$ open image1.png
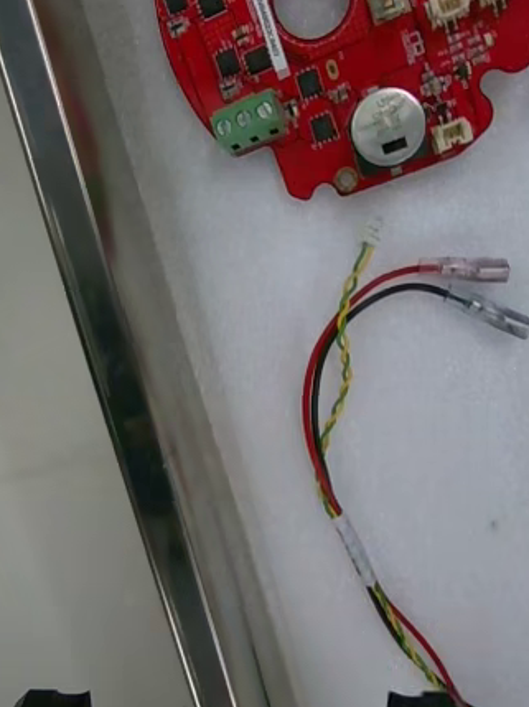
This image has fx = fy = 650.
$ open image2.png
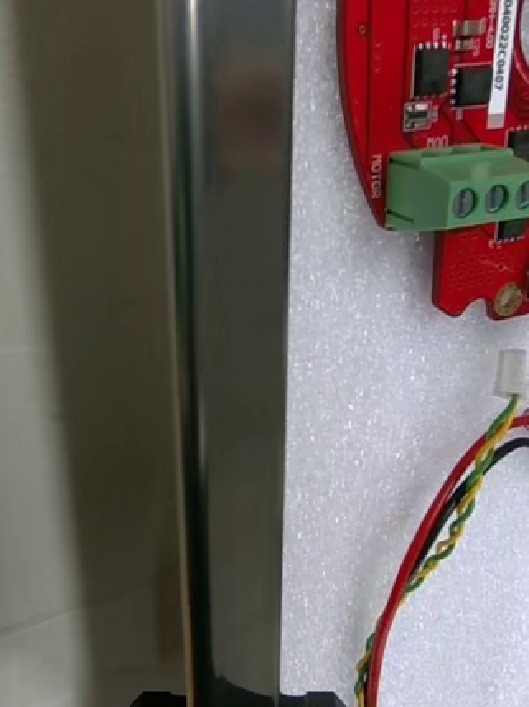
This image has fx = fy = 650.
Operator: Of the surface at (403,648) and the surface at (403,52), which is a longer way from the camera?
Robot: I'd go with the surface at (403,648).
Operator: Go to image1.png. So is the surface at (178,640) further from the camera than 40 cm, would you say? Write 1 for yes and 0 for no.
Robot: 0
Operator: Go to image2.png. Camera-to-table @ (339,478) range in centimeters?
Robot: About 12 cm.
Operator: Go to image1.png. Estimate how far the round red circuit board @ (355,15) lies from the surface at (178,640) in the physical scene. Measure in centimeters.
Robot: 16 cm
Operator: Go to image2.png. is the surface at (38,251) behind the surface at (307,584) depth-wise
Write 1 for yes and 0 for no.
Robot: 0
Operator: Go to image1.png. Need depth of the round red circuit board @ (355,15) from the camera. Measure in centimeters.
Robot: Estimated at 15 cm.
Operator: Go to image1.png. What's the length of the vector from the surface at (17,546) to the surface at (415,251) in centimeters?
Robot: 15 cm or so.
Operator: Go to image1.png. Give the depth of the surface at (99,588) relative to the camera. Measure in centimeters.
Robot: The surface at (99,588) sits about 20 cm away.
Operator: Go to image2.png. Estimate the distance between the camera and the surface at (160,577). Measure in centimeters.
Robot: I'd estimate 10 cm.
